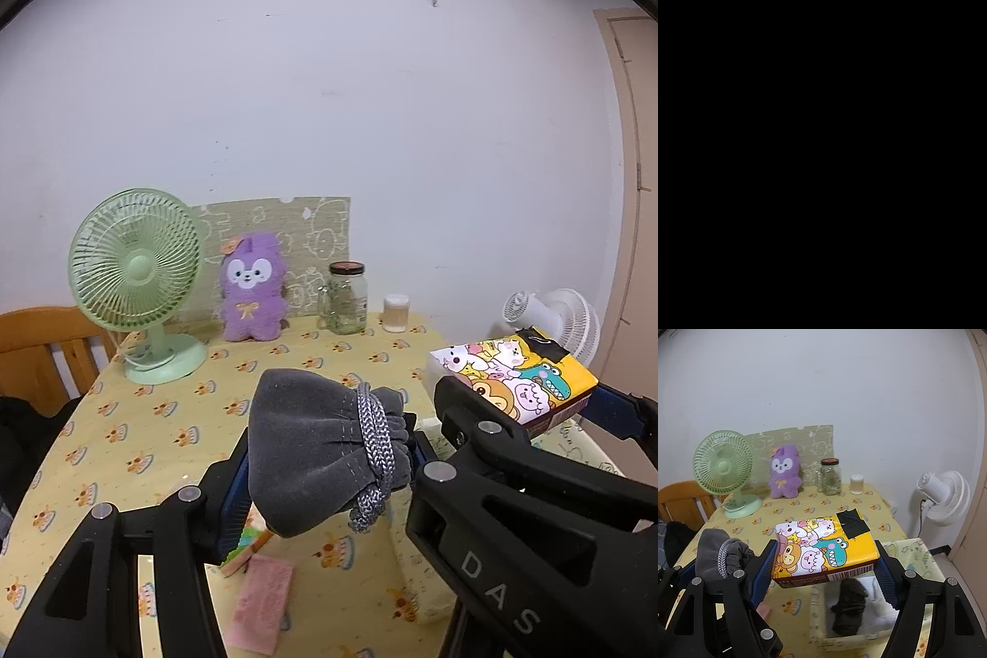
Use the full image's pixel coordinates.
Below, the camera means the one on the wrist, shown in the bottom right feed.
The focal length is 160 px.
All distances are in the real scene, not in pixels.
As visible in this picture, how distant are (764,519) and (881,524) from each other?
0.385m

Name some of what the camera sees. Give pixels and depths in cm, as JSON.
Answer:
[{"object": "yellow tissue pack", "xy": [823, 547], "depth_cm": 10.0}, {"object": "fabric storage box", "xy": [914, 551], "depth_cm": 24.1}, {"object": "dark grey cloth", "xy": [850, 605], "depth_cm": 19.9}, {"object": "pouch", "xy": [714, 551], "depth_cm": 9.9}, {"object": "white fan", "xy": [945, 496], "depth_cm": 55.7}]

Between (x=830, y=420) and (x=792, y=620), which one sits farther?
(x=830, y=420)

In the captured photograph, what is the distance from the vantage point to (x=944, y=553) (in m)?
1.041

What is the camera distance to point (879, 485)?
75.1 cm

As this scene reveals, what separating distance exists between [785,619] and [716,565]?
204mm

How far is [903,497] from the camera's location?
0.784 metres

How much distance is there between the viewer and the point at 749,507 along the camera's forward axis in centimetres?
55.8

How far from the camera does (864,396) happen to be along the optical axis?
22.45 inches

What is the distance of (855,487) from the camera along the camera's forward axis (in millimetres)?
631

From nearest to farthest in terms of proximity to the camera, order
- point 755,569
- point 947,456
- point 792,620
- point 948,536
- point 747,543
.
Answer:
point 755,569
point 792,620
point 747,543
point 947,456
point 948,536

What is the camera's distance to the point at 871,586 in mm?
250

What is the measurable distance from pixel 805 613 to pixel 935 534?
1147 millimetres

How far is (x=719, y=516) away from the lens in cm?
53.8

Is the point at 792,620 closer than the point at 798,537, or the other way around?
the point at 798,537

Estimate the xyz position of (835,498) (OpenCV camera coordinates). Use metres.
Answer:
(0.049, 0.018, 0.615)

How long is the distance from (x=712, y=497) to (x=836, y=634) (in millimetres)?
892

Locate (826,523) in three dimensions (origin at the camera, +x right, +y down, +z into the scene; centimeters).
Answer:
(0.3, 2.3, 12.0)
